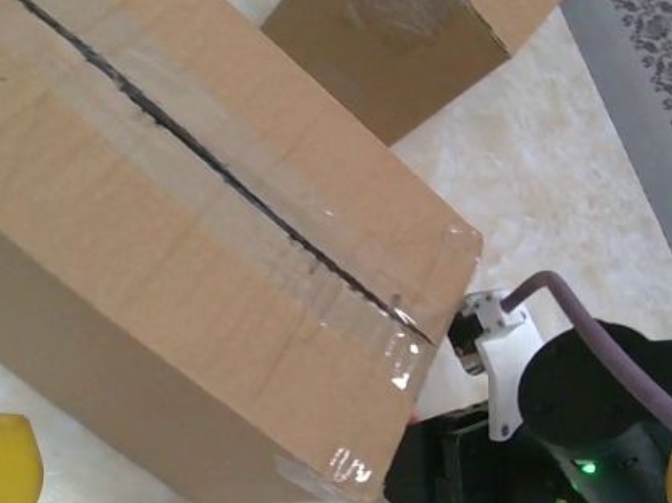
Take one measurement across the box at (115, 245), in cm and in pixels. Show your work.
Real span ≈ 19.9 cm
Edge pixels: (7, 367), (285, 55)
Span in pixels = √((285 - 7)² + (367 - 55)²) = 418 px
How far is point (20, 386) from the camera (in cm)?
31.9
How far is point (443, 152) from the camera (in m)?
0.568
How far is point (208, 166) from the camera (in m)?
0.235
